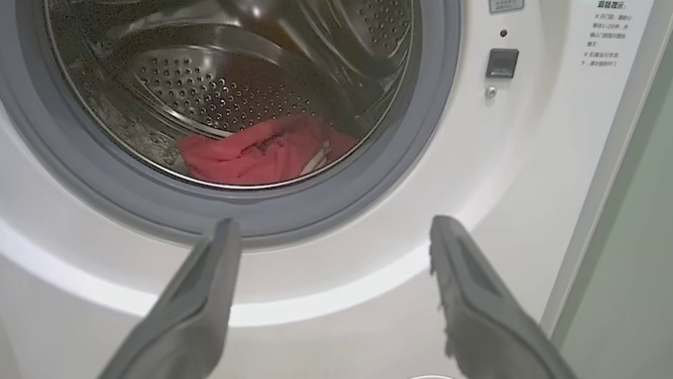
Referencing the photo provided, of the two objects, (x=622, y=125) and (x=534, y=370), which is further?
(x=622, y=125)

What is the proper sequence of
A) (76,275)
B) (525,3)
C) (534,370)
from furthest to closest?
(76,275), (525,3), (534,370)

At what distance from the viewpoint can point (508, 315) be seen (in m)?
0.08

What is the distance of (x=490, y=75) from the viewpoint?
1.186 feet

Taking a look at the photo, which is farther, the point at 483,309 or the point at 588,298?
the point at 588,298

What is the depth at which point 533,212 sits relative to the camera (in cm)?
41.7

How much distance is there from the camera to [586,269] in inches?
18.81

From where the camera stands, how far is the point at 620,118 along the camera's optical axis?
0.39 meters

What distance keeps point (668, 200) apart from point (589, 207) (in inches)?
2.91

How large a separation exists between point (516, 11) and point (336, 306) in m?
0.30

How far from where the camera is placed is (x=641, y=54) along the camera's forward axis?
35.5 cm

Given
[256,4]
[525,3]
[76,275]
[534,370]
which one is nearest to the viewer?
[534,370]

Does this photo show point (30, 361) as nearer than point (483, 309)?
No

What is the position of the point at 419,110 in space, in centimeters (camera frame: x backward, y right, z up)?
(-37.4, 6.4, 6.2)

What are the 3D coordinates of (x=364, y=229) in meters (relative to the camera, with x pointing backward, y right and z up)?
(-0.437, 0.024, -0.035)

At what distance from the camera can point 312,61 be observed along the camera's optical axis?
700 millimetres

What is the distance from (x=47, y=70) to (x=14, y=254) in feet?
0.51

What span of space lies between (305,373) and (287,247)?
0.15 m

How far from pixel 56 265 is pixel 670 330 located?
64.0 centimetres

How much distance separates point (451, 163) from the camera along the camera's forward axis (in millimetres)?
404

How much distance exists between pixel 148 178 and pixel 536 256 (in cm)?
36.2

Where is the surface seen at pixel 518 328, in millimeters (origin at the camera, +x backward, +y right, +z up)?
(-75, 28, -21)

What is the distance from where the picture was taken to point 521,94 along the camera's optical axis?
0.37 meters
